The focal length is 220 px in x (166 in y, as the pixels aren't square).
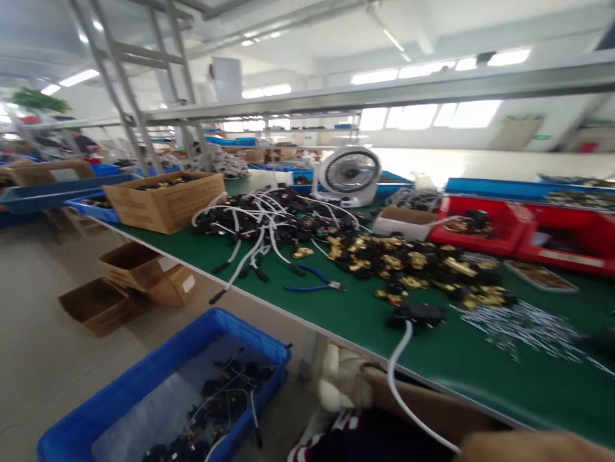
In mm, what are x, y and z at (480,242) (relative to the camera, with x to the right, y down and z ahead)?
(400, 36, 581)

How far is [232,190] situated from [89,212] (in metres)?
0.838

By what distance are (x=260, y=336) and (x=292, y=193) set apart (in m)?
0.716

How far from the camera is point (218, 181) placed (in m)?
0.772

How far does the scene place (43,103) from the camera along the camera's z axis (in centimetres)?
142.4

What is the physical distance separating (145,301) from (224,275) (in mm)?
911

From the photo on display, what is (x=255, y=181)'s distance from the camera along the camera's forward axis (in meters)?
1.518

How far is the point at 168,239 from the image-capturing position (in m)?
0.661

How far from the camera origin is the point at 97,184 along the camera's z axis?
105.7 cm

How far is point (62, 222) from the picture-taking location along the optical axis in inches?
62.12

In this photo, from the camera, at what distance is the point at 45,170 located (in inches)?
36.72

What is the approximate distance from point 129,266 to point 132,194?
630 mm

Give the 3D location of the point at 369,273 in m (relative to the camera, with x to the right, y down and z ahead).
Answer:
(0.127, 0.120, 0.483)

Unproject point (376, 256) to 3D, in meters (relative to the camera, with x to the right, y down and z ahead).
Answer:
(0.148, 0.075, 0.511)

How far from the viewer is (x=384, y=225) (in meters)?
0.634

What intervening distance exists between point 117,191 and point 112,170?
137.9cm

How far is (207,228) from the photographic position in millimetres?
631

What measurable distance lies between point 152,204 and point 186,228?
13.4 cm
